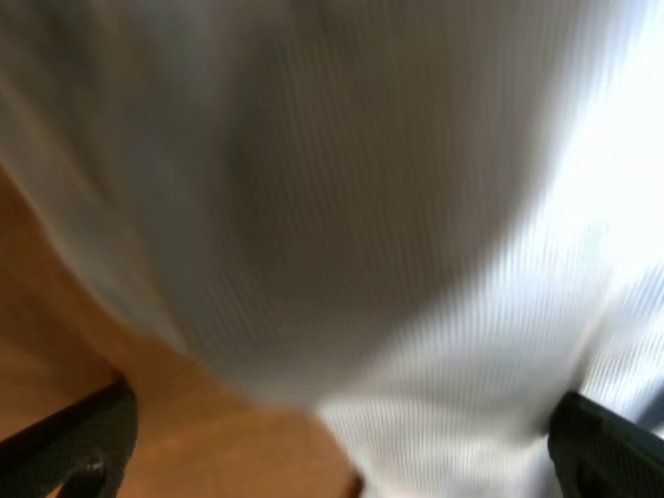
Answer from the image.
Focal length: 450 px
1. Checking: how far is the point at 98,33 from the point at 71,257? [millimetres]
~38 millimetres
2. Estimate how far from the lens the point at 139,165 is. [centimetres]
~7.3 centimetres
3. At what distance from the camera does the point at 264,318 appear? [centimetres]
~8.8 centimetres
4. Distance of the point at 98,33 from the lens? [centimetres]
~6.4 centimetres
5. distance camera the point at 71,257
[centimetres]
~8.0 centimetres
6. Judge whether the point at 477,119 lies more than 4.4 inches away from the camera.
no
